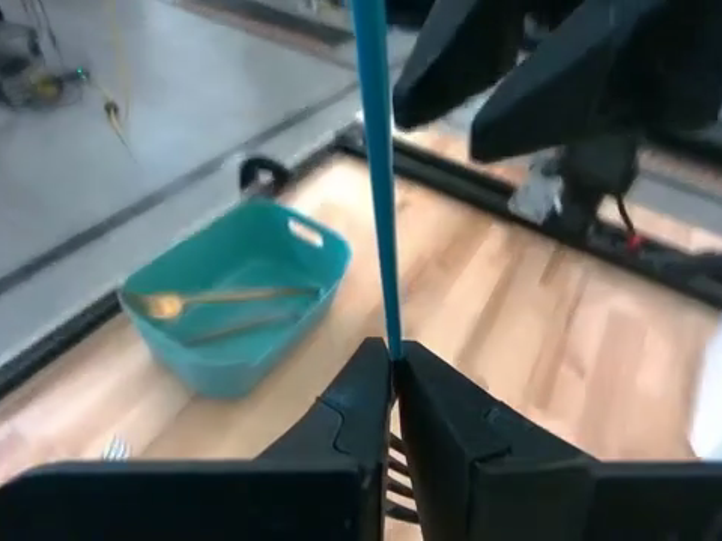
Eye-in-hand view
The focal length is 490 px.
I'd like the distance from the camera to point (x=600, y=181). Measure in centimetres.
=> roughly 60.9 cm
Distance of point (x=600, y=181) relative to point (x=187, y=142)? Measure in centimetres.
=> roughly 233.3 cm
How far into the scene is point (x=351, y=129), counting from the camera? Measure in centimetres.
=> roughly 81.3 cm
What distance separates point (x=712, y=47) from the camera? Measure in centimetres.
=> roughly 12.2 cm
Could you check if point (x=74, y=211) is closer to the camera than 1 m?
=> no
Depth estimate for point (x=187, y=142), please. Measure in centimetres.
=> roughly 252.4 cm
